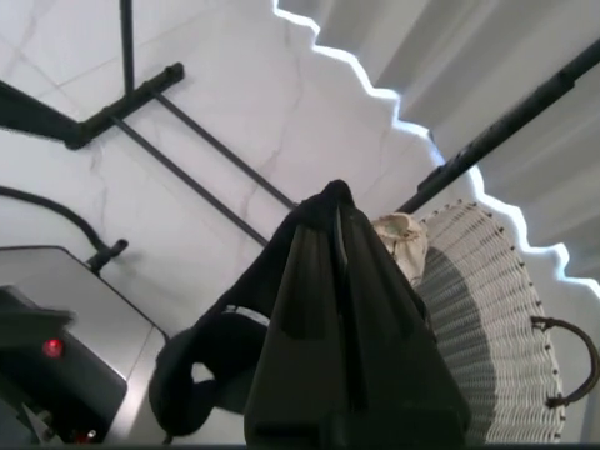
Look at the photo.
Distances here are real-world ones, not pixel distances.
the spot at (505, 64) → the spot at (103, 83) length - 40.9 in.
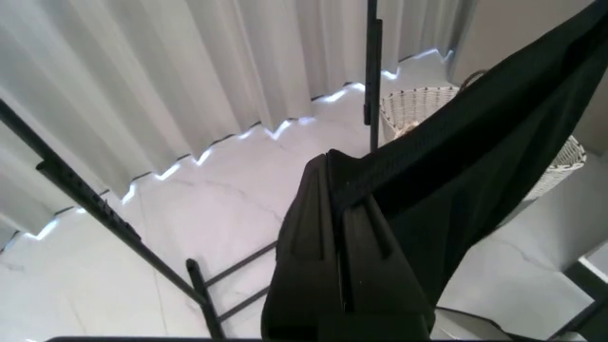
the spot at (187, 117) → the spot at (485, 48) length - 57.6 in.
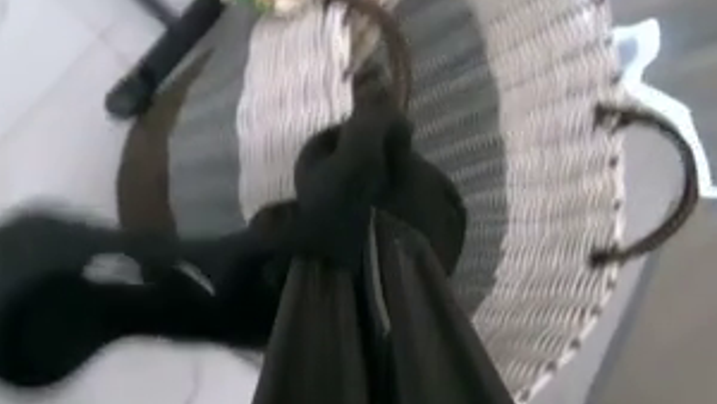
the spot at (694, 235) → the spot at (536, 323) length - 34.7 in.
